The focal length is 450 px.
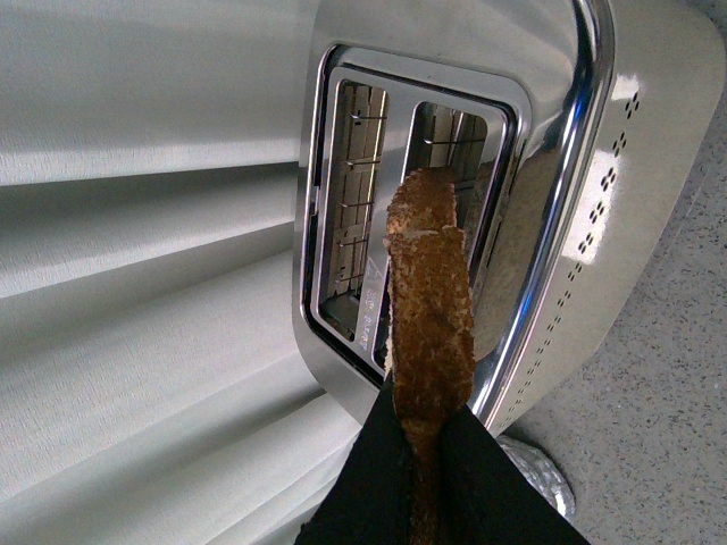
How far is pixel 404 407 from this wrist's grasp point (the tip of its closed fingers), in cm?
2.0

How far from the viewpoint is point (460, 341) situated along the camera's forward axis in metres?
0.080

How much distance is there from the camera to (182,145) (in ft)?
0.874

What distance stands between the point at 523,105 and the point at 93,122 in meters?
0.218

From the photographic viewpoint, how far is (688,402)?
30.3cm

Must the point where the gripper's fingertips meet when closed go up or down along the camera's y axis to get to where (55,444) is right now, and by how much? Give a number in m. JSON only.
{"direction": "down", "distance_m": 0.080}

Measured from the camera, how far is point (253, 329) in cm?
34.6

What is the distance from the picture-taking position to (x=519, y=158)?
0.157m

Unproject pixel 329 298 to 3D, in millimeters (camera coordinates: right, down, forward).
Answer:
(-21, 12, 278)

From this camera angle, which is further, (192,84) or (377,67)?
(192,84)

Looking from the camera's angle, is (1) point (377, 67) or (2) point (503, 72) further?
(1) point (377, 67)

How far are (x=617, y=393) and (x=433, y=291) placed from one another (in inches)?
12.78

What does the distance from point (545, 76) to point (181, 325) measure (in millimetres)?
268

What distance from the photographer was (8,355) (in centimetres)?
26.4

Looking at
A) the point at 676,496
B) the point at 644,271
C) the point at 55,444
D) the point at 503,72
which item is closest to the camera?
the point at 503,72

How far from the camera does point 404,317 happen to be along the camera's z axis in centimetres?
8.1

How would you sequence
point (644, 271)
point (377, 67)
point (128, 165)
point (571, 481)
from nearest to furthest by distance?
point (377, 67), point (128, 165), point (644, 271), point (571, 481)

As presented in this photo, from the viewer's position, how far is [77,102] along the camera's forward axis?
236mm

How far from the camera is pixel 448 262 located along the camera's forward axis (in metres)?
0.083

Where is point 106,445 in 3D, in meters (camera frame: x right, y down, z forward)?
(-0.175, 0.114, 0.305)

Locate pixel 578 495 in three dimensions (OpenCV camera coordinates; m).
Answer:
(0.185, 0.188, 0.387)

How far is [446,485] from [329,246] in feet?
0.656

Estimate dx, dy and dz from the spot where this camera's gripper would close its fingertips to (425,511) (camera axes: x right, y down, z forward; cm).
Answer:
(0.2, 1.7, -2.5)

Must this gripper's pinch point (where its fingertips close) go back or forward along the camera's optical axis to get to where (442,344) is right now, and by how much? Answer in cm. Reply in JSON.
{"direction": "back", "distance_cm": 2.1}

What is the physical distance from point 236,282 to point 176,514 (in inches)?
8.47

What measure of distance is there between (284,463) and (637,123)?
41.9 centimetres

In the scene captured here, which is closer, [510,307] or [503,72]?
[503,72]
